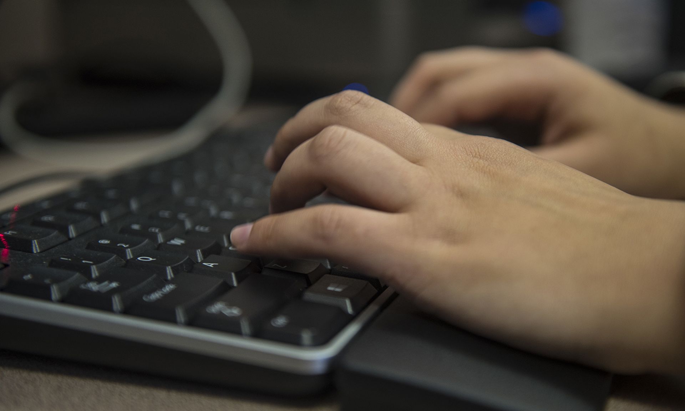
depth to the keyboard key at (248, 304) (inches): 9.7
